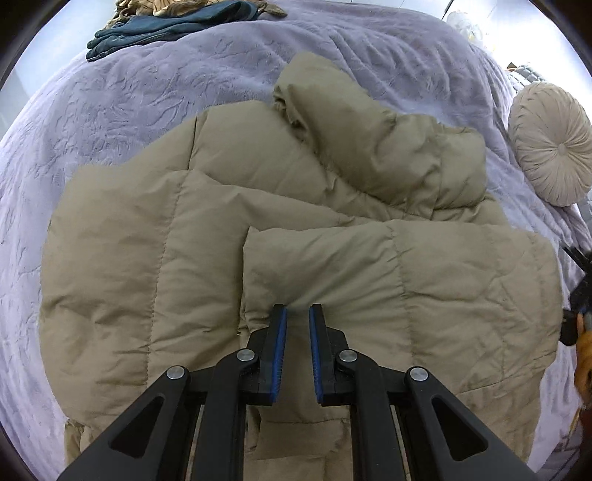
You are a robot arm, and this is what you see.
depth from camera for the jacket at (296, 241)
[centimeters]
11.8 centimetres.
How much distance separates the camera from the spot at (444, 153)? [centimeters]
16.0 centimetres.
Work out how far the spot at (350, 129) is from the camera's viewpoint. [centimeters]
13.2 centimetres.
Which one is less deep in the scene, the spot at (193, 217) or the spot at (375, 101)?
The spot at (193, 217).
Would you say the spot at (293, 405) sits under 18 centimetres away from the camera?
Yes.
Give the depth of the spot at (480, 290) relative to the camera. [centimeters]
11.4 centimetres.
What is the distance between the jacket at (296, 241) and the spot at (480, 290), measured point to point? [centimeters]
12.4 centimetres.
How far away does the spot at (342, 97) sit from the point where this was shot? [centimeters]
12.7 centimetres.
